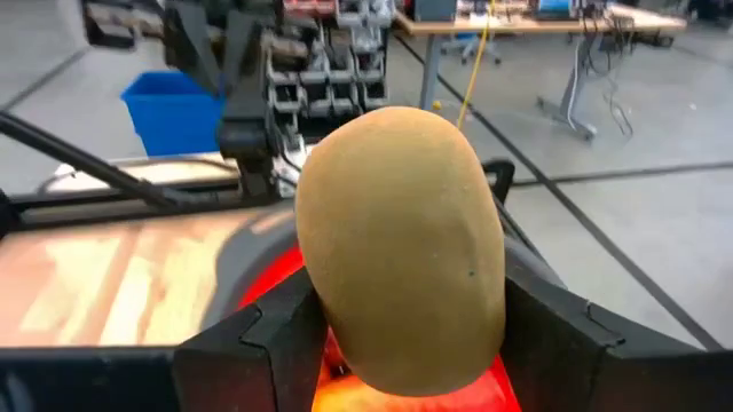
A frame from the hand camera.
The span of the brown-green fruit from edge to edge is 4.3 cm.
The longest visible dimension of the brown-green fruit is 6.6 cm.
